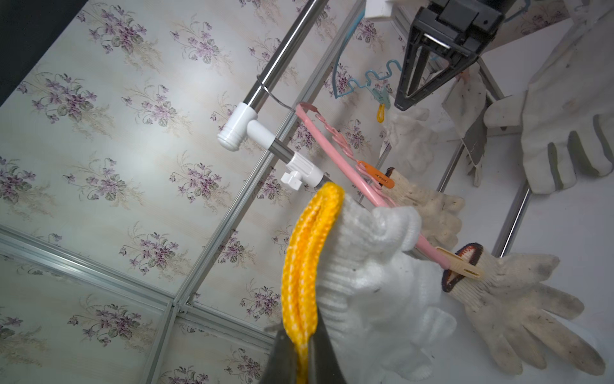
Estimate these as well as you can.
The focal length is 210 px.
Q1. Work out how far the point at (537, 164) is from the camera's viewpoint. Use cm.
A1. 36.3 centimeters

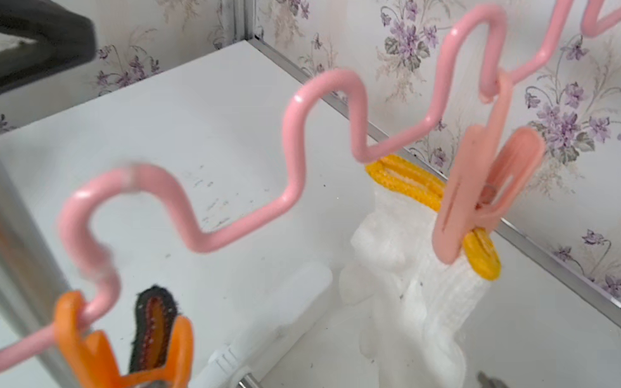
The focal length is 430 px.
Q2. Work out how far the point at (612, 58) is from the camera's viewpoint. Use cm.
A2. 41.8 centimeters

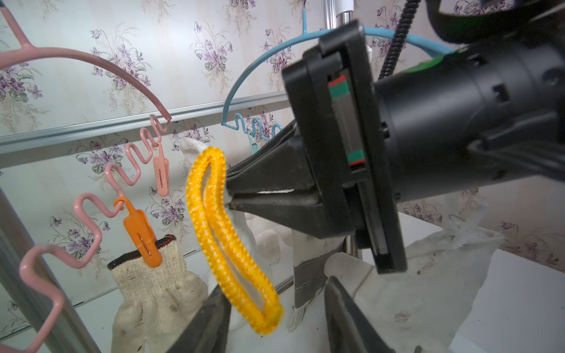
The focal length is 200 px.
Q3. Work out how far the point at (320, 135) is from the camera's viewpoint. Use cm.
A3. 7.0 centimeters

